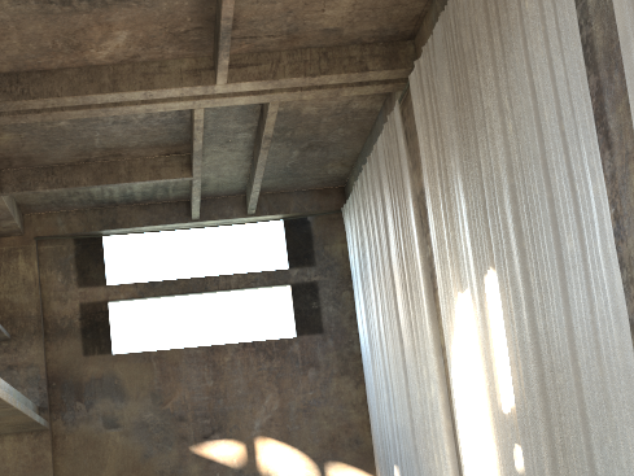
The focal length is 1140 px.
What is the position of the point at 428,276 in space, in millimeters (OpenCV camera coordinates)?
(2013, 721, 20953)

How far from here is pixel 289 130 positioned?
81.5ft

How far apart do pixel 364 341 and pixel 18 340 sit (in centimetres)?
856

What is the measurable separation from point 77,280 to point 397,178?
33.5 ft

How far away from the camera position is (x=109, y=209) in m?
28.8

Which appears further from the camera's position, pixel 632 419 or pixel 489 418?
pixel 489 418

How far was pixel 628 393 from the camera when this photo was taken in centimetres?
1204

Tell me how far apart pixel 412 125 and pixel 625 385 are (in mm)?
10194

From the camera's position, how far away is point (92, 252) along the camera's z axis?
94.7 ft

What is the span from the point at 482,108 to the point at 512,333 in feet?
10.6

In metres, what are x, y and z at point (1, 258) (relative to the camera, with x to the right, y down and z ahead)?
(-7.93, 0.51, 28.21)

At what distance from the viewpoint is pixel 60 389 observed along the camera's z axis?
27.9 m

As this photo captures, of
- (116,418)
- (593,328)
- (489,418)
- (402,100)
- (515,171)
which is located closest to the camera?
(593,328)

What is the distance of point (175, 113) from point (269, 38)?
3716 millimetres

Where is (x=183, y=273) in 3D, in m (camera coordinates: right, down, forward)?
(-6.84, 1.80, 57.98)

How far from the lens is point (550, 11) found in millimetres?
13494

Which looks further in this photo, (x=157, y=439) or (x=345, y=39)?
(x=157, y=439)

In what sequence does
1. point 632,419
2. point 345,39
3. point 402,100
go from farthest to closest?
1. point 402,100
2. point 345,39
3. point 632,419

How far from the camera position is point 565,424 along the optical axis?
45.9 feet

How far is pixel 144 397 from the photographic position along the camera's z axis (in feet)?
92.2

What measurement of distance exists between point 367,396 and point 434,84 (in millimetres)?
10865

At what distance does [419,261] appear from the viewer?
21.1 m

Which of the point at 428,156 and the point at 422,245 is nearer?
the point at 428,156
